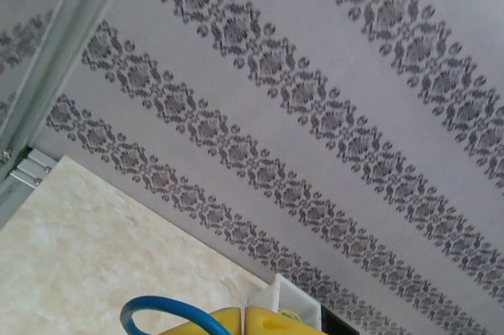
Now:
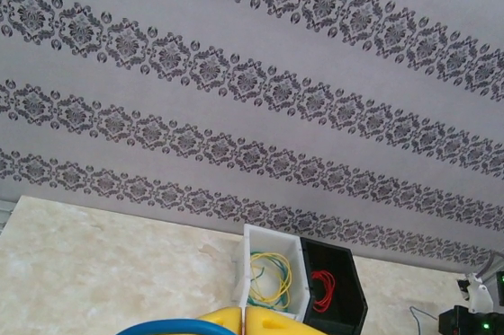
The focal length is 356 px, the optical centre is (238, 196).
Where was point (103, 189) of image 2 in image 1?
[154, 184]
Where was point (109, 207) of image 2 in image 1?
[148, 202]
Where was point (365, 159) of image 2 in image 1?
[414, 256]
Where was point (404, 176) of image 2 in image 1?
[437, 284]
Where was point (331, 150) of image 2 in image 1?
[391, 236]
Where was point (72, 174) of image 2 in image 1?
[131, 157]
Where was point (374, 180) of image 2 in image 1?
[410, 277]
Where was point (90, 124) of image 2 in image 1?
[183, 118]
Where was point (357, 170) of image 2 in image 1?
[401, 262]
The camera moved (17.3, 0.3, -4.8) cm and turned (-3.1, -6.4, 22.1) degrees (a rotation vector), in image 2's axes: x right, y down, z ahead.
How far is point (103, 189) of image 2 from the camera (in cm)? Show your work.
Same point in image 1: (154, 184)
Lens distortion: small
Without the rotation = (154, 184) rotated by (3.1, 6.4, -22.1) degrees = (192, 190)
Parallax in x = 192 - 103 = 89 px
Pixels from centre = 192 - 238 = -46 px
Depth = (focal length * move right - pixels from centre * move ahead) / parallax = (356 * 17.3 - (-46) * (-4.8)) / 89 = (6158.8 - 220.8) / 89 = 5938 / 89 = 66.7 cm
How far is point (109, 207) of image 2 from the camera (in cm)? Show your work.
Same point in image 1: (148, 202)
Lens distortion: small
Without the rotation = (148, 202) rotated by (3.1, 6.4, -22.1) degrees = (193, 208)
Parallax in x = 193 - 109 = 84 px
Pixels from centre = 193 - 238 = -45 px
Depth = (focal length * move right - pixels from centre * move ahead) / parallax = (356 * 17.3 - (-45) * (-4.8)) / 84 = (6158.8 - 216) / 84 = 5942.8 / 84 = 70.7 cm
